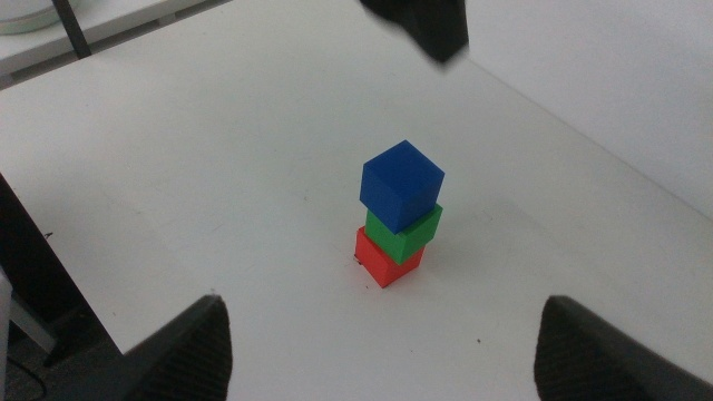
- Could you tell me the width of the blue cube at (402, 177)?
- 0.071 m
